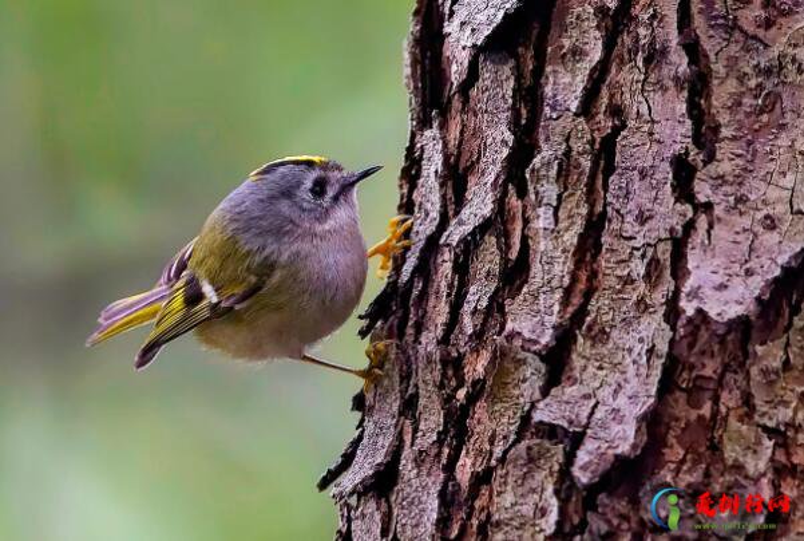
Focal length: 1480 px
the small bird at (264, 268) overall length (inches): 3.4
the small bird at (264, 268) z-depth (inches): 14.5
